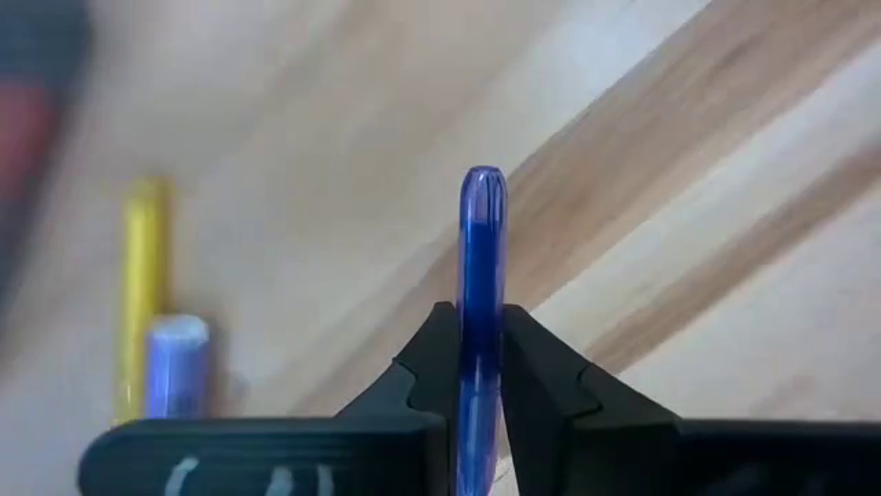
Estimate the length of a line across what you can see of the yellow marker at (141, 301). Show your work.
Physical size ≈ 1.3 cm
Opposite edges: (122, 301), (164, 303)
Size in the image = √((164 − 122)² + (303 − 301)²) = 42 px
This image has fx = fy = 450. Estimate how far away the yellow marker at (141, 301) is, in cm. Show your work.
Distance = focal length × physical size / size in the image = 450 × 1.3 / 42 = 13.9 cm
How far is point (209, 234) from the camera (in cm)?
14.6
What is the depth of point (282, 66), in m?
0.133
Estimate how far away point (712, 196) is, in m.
0.151
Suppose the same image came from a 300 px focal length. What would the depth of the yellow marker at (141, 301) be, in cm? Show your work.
Distance = focal length × physical size / size in the image = 300 × 1.3 / 42 = 9.3 cm
